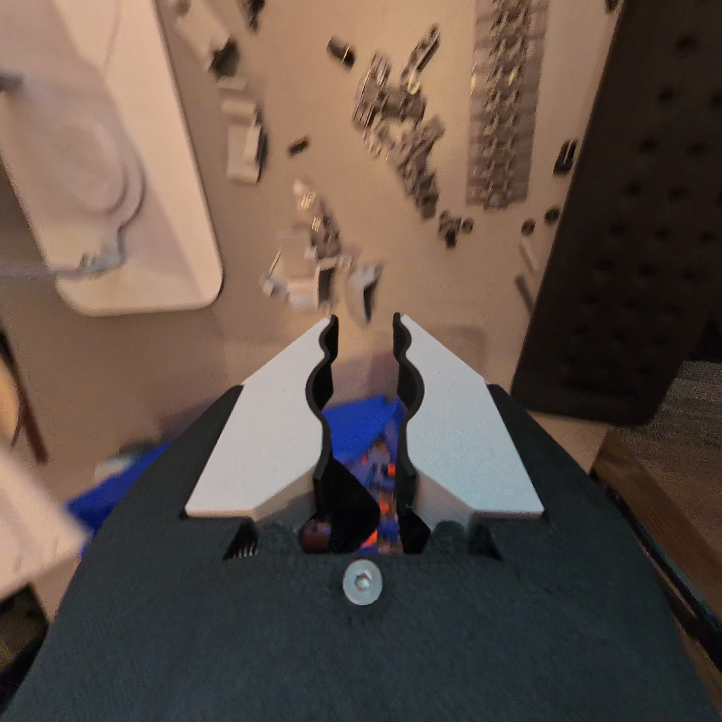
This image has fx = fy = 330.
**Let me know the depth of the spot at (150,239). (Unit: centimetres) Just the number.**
27.2

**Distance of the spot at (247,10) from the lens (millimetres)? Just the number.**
198

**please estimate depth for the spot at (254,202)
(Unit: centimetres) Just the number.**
24.8

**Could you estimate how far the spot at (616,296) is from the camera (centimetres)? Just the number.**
20.7

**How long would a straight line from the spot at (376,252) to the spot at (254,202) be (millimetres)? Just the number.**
101

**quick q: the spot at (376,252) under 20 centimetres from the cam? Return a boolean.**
false

